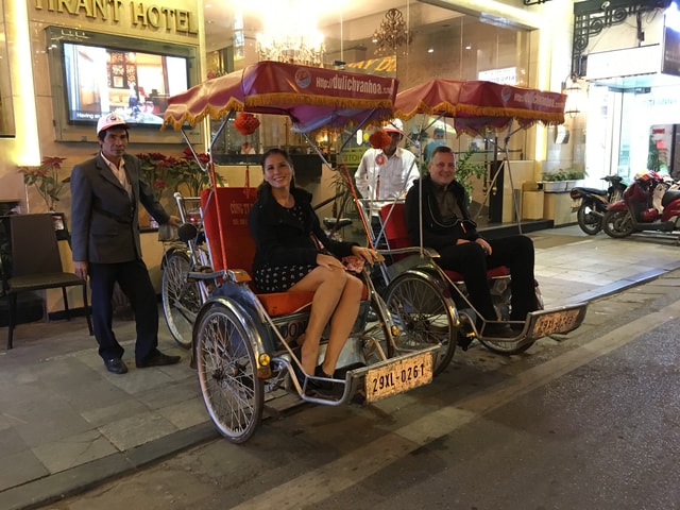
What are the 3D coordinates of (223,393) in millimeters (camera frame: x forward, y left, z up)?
(3756, 754, -898)

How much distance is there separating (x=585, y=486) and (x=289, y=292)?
196 centimetres

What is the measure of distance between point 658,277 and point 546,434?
5.54 meters

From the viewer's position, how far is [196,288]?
5.09 meters

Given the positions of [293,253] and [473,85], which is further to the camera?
[473,85]

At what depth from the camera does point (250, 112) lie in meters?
4.36

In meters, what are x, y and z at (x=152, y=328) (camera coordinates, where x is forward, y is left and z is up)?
(4.74, 1.53, -0.60)

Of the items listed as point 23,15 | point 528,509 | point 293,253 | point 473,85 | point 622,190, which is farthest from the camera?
point 622,190

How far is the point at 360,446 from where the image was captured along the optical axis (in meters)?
3.45

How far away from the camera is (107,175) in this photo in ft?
14.7

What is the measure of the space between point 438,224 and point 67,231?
3.80m

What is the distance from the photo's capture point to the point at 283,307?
11.7 ft

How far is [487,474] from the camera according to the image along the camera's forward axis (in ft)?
10.2

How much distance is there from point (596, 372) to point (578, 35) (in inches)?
436

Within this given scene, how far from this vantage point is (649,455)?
10.8ft

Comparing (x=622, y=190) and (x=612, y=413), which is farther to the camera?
(x=622, y=190)

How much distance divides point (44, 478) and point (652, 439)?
11.5ft

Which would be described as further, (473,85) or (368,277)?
(473,85)

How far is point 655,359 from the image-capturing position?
4.88 meters

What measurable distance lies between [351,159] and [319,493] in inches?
335

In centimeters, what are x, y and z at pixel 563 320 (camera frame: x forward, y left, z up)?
(432, -166, -49)

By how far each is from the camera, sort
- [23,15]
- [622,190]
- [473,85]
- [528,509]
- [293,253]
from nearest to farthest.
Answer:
[528,509]
[293,253]
[473,85]
[23,15]
[622,190]

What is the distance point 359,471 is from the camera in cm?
318
